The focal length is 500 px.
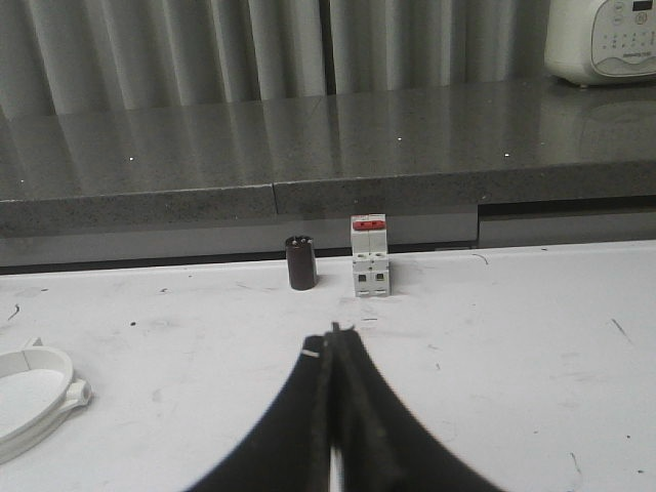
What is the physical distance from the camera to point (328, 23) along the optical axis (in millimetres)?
1103

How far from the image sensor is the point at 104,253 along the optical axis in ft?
2.03

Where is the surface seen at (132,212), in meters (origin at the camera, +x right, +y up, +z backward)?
(-0.219, 0.024, -0.578)

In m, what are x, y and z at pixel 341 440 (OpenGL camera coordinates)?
(0.003, -0.035, -0.086)

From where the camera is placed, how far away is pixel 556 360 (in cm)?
39.3

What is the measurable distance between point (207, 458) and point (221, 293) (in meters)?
0.22

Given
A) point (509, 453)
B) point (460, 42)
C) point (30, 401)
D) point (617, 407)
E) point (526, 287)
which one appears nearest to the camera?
point (509, 453)

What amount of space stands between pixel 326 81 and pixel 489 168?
704 mm

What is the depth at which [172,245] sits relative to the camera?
60.8 centimetres

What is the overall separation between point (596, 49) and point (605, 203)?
425mm

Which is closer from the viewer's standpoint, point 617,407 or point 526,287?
point 617,407

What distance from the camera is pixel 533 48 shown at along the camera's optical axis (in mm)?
1126

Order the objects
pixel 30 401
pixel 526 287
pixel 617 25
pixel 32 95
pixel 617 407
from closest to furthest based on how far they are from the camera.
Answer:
pixel 617 407 → pixel 30 401 → pixel 526 287 → pixel 617 25 → pixel 32 95

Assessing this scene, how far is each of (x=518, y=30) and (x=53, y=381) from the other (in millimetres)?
1092

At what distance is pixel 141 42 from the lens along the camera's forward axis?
3.790ft

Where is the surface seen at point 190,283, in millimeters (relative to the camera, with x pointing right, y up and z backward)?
(-150, -55, -563)

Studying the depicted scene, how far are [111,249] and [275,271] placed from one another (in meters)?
0.21

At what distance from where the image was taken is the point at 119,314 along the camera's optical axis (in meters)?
0.52

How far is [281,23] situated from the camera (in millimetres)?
1116

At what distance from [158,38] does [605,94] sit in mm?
917

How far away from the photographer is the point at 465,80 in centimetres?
116.2

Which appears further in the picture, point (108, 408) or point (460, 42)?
point (460, 42)

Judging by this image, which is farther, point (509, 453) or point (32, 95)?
point (32, 95)
